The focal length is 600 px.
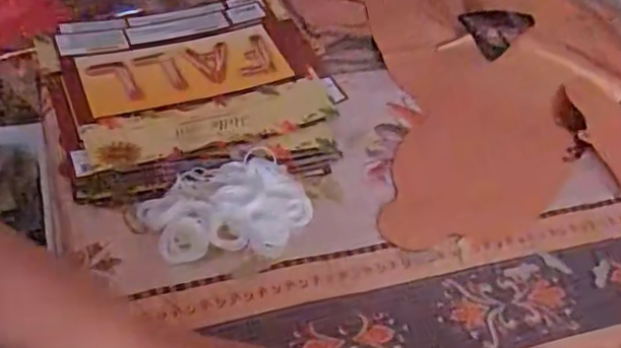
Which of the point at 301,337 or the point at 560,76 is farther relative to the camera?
the point at 560,76

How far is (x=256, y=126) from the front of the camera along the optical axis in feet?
1.52

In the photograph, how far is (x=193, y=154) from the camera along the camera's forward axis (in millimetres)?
437

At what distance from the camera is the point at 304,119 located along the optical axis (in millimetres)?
475

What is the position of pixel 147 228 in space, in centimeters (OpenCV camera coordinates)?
(-11.4, 3.8, 41.4)

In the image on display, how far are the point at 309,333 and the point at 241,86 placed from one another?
204mm

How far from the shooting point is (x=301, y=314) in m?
0.40

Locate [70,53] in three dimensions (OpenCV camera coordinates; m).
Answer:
(-0.199, -0.100, 0.476)

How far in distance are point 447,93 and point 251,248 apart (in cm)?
25.3

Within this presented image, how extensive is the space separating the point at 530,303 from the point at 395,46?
0.857 ft

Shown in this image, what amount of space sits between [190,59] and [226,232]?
16.7cm

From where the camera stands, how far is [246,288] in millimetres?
404

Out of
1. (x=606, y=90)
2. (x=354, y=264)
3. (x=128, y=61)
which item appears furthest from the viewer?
(x=606, y=90)

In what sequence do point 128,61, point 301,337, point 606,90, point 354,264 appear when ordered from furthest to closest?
point 606,90 > point 128,61 > point 354,264 > point 301,337

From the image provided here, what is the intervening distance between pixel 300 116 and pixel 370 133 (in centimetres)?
7.5

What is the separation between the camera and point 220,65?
19.70 inches

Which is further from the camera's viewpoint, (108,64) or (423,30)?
(423,30)

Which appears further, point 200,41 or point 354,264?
point 200,41

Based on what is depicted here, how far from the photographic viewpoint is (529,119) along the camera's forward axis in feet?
1.81

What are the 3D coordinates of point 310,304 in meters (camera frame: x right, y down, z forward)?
(-0.001, 0.087, 0.408)

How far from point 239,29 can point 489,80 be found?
0.24 metres

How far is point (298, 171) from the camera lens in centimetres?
46.0

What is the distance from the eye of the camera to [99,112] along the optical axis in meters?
0.44
